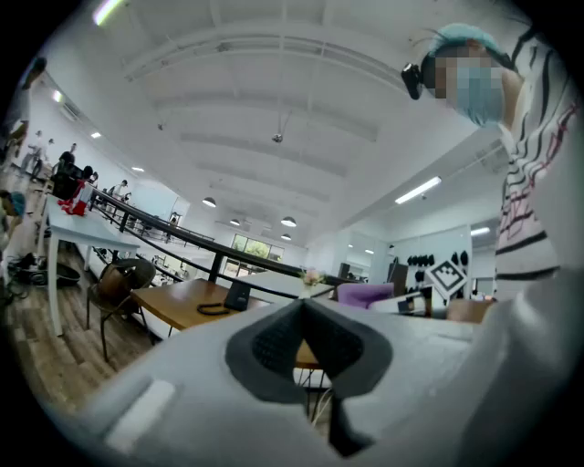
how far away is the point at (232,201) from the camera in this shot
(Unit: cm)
Depth: 692.3 cm.
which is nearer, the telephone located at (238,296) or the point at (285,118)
The telephone located at (238,296) is in front.
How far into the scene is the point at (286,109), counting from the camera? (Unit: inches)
Somewhere near 108.1 in.
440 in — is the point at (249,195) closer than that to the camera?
yes
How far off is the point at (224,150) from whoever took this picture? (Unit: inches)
175.0 in.
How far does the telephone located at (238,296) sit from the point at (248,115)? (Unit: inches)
roughly 181.2 in
